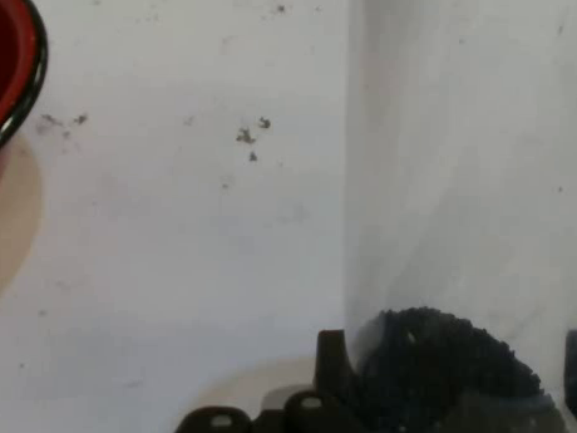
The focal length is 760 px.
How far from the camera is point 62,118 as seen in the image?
29.6 centimetres

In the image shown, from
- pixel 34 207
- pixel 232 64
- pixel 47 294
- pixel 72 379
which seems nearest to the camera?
pixel 72 379

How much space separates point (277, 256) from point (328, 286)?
0.067 ft

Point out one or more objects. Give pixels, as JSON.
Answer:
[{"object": "jar", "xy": [507, 186]}]

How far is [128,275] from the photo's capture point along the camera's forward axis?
0.242 meters

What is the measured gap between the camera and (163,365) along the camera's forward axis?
0.717 ft

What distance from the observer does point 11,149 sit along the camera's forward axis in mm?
282

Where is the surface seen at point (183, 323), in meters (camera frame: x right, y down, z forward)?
(-0.032, 0.032, 0.229)

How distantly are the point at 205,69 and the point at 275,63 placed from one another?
30mm

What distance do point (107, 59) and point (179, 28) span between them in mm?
38

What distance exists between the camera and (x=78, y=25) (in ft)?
1.117

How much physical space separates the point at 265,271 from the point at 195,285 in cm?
2.3

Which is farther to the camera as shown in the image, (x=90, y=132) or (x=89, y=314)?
(x=90, y=132)

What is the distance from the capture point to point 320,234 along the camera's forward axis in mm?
257

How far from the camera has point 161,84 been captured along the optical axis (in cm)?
31.3

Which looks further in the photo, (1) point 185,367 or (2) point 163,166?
(2) point 163,166

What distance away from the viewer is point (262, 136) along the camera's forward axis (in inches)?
11.50

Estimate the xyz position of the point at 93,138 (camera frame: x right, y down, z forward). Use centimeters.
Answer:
(-7.3, -2.9, 28.8)
